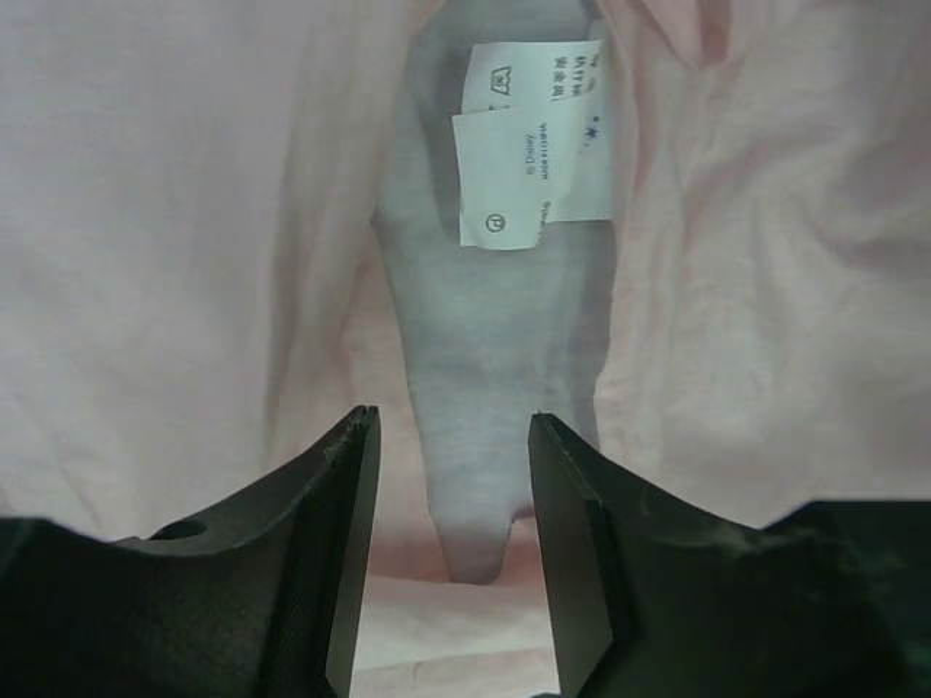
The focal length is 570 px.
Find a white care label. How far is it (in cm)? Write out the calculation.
Position in the image: (531, 147)
Endpoints: (526, 43), (538, 240)
Apparent size = √((538 - 526)² + (240 - 43)²) = 197 px
Actual size ≈ 5.0 cm
Distance = focal length · actual size / apparent size = 570 · 5.0 / 197 = 14.5 cm
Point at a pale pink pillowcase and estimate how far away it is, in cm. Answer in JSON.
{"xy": [173, 218], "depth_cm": 15.2}
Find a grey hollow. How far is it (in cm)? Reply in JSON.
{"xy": [495, 349], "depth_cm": 18.0}
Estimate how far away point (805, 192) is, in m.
0.163
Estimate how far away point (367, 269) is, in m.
0.164
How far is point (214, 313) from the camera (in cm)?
16.3
